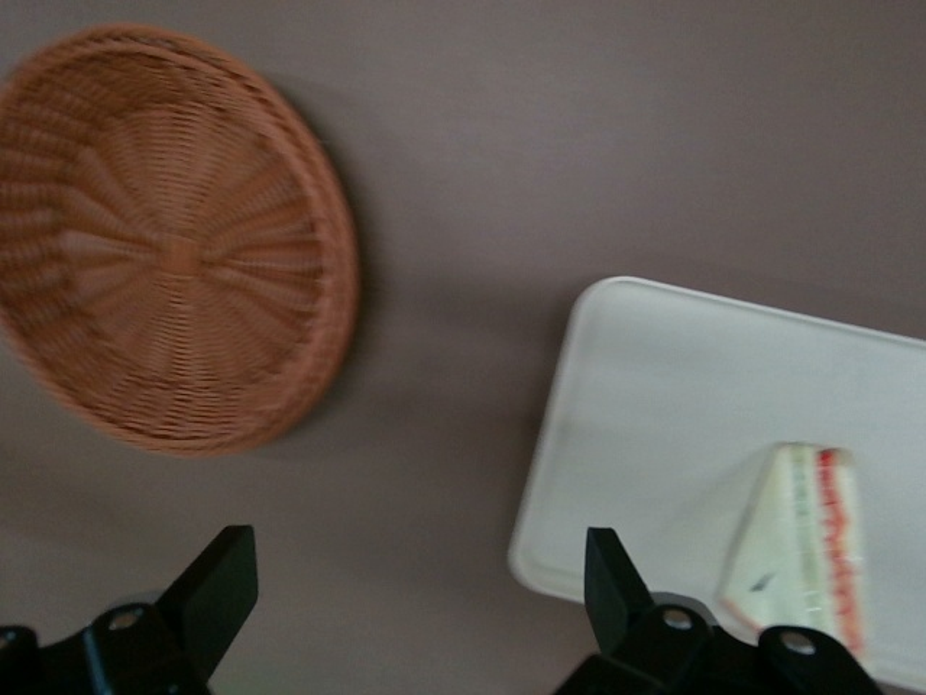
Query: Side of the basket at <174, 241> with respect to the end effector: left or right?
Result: My answer: left.
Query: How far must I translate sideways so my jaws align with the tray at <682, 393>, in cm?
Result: Best guess: 16.9 cm right.
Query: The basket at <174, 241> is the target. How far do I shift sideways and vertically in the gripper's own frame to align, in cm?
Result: Shift 20.7 cm left and 9.4 cm up.
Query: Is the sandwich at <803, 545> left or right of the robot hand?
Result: Hmm, right.
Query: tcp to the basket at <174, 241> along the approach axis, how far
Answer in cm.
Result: Around 27.8 cm forward.
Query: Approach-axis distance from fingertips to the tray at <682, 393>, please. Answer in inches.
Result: About 9.5 in.
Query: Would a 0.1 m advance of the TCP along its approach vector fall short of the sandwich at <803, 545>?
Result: yes
